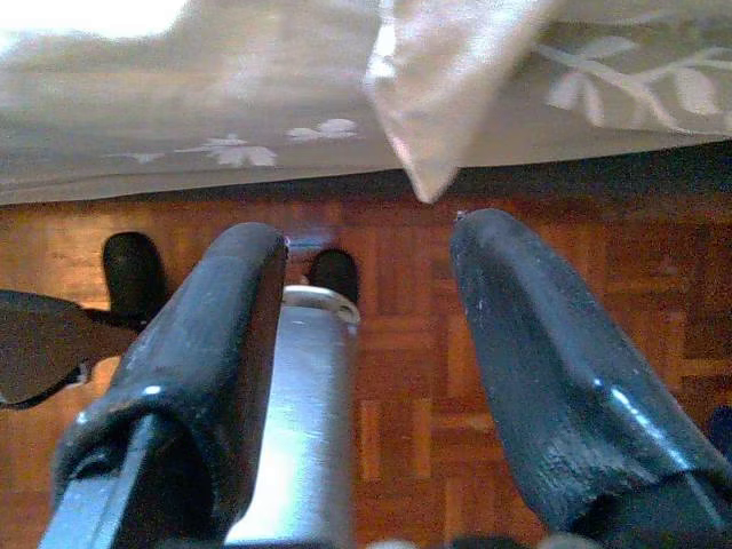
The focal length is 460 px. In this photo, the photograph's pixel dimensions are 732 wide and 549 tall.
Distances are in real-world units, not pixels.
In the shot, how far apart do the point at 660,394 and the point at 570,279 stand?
0.064 ft

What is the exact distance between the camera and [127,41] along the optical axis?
0.198m

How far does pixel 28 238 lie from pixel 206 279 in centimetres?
70.4

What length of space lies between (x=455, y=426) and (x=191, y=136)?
1.991 ft

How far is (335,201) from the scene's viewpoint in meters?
0.642

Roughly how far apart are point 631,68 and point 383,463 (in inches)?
25.67

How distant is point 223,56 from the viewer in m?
0.206

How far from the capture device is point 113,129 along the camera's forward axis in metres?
0.233

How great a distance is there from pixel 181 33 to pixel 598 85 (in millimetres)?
185

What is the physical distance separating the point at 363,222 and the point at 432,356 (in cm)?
22.4

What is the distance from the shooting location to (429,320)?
2.225 feet

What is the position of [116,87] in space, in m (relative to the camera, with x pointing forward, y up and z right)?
(0.212, 0.084, -0.113)

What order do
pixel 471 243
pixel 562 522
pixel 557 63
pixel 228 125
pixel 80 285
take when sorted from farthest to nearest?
pixel 80 285, pixel 228 125, pixel 557 63, pixel 471 243, pixel 562 522

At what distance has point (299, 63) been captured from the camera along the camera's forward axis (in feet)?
0.689

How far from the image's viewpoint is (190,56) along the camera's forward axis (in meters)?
0.204

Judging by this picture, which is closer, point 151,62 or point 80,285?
point 151,62

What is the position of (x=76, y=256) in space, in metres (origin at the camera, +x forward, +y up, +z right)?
(0.636, 0.018, -0.394)

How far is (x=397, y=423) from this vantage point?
705 mm

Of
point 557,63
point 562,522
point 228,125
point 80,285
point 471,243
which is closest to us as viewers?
point 562,522

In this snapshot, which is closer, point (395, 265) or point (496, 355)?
point (496, 355)

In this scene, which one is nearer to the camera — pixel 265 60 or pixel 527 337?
pixel 527 337

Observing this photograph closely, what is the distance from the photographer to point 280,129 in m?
0.258

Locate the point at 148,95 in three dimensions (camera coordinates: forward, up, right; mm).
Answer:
(217, 82, -101)
